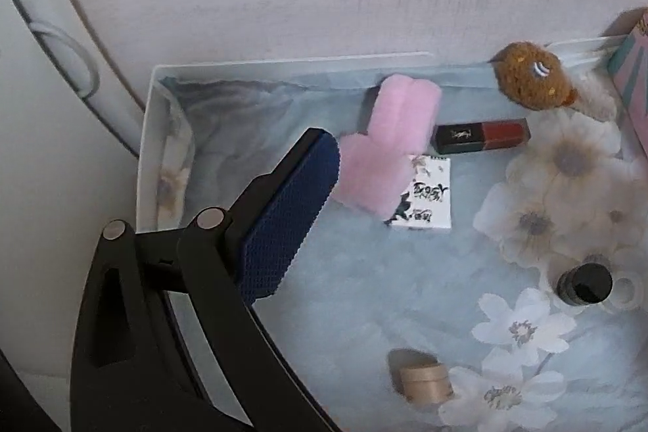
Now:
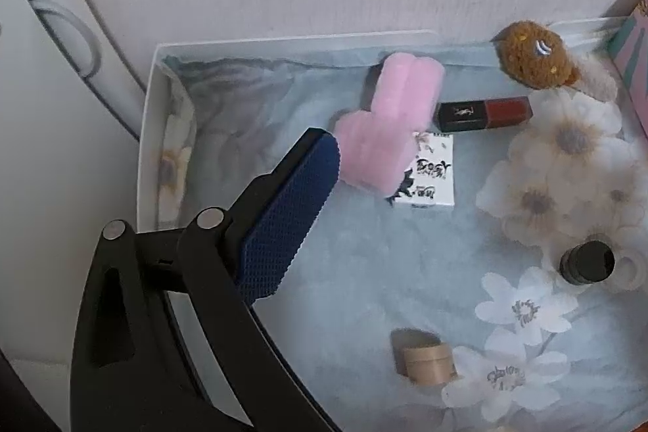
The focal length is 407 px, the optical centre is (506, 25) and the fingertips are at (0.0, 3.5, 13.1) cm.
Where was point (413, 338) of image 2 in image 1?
[409, 358]
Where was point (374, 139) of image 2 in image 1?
[370, 163]
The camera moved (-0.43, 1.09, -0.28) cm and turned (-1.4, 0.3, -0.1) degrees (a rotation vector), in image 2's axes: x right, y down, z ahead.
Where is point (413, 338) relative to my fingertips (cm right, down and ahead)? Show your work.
Match in image 1: (409, 358)
Lens distortion: too large to triangulate
Estimated depth ≈ 22.5 cm
Right of the camera ≈ -6.8 cm
Down from the camera ≈ 22.9 cm
Offset = (right, down, depth) - fingertips = (-6.8, 22.9, 22.5) - (0.0, 3.5, 13.1) = (-6.8, 19.4, 9.4) cm
Between the fingers? no
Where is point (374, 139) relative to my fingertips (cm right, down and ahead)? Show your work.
Match in image 1: (370, 163)
Lens distortion: too large to triangulate
Estimated depth ≈ 28.3 cm
Right of the camera ≈ -9.8 cm
Down from the camera ≈ 8.5 cm
Offset = (right, down, depth) - fingertips = (-9.8, 8.5, 28.3) - (0.0, 3.5, 13.1) = (-9.8, 5.0, 15.2) cm
Between the fingers? no
